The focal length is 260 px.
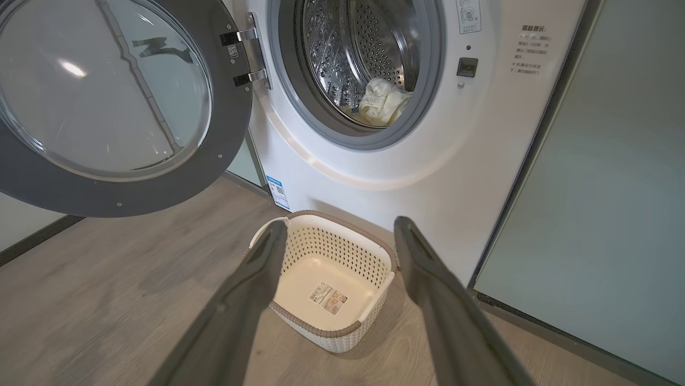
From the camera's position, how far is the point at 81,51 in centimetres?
36.3

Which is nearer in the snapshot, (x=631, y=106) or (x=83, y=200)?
(x=631, y=106)

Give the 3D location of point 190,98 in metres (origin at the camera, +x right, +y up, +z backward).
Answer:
(-0.281, 0.174, -0.485)

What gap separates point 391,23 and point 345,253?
0.63m

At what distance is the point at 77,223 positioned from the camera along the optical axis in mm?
953

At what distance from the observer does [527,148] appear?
32.2 cm

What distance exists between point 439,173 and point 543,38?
0.21m

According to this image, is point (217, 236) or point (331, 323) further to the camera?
point (217, 236)

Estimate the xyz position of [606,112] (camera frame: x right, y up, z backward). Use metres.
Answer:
(0.271, 0.081, -0.257)

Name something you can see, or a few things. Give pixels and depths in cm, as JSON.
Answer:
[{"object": "clothes", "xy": [382, 102], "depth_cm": 62.2}]

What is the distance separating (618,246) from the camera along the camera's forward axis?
12.55 inches

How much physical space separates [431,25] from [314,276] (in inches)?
22.69

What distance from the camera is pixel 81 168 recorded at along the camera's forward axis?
414mm

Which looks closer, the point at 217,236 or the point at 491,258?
the point at 491,258

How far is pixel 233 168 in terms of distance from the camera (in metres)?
0.91

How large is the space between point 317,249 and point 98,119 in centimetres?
51.5

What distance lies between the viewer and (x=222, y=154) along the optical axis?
1.847ft

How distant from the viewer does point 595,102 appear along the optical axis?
0.26 meters
